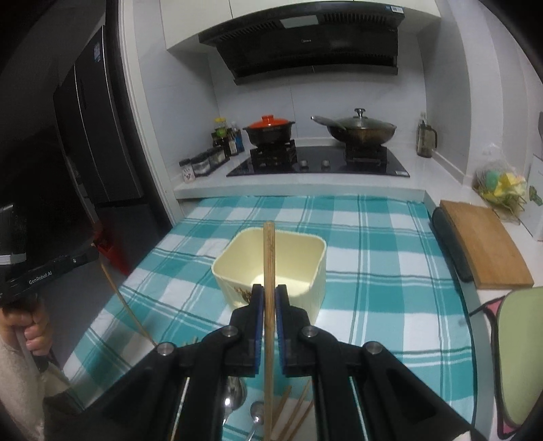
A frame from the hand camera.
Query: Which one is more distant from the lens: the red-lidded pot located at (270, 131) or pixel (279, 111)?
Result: Pixel (279, 111).
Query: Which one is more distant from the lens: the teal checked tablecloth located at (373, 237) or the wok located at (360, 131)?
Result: The wok.
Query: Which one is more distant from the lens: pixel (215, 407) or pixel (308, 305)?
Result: Pixel (308, 305).
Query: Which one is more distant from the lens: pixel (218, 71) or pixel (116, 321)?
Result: Pixel (218, 71).
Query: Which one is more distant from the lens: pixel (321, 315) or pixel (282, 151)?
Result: Pixel (282, 151).
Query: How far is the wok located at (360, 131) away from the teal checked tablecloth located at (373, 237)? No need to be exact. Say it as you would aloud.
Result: Forty-four centimetres.
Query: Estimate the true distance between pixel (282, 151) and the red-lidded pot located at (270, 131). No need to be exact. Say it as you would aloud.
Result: Twelve centimetres.
